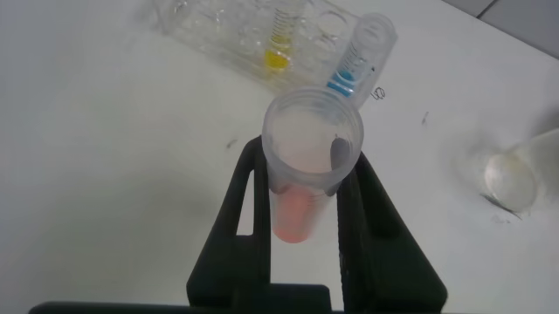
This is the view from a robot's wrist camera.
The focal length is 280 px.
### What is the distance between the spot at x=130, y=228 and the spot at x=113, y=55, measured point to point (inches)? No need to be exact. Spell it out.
eight inches

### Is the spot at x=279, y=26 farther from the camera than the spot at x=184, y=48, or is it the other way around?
the spot at x=184, y=48

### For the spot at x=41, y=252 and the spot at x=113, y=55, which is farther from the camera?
the spot at x=113, y=55

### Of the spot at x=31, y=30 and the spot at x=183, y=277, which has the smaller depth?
the spot at x=183, y=277

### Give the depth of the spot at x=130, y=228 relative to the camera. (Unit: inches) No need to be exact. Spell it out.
ten inches

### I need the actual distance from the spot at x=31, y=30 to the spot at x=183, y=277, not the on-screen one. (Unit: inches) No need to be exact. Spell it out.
thirteen inches

